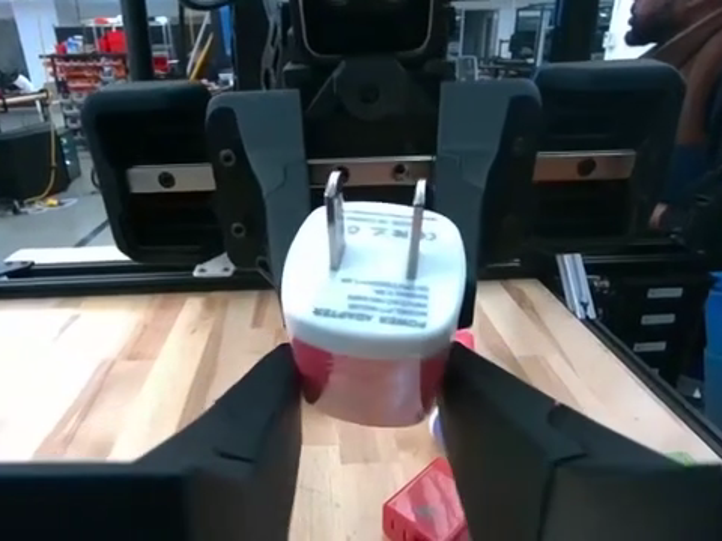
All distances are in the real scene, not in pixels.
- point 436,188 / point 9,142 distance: 4.84 m
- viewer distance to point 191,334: 0.52 m
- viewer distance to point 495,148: 0.13 m
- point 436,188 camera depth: 0.13 m
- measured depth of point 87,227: 3.59 m
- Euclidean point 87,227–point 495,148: 4.07 m
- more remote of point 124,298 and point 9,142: point 9,142
